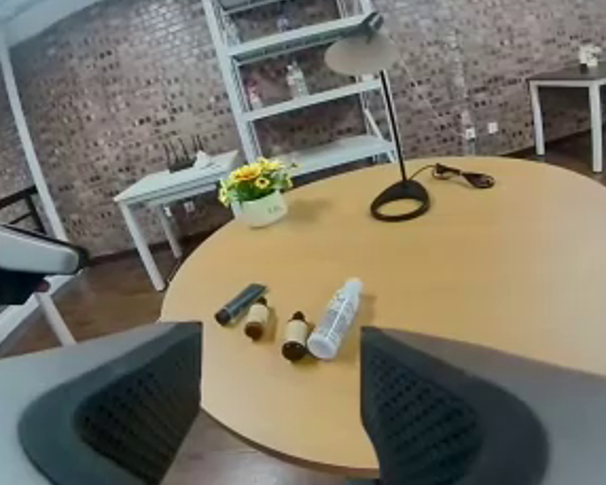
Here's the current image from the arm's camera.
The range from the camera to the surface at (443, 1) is 2.09 meters.
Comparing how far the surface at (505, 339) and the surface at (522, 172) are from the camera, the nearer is the surface at (505, 339).
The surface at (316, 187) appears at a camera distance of 1.10 meters.
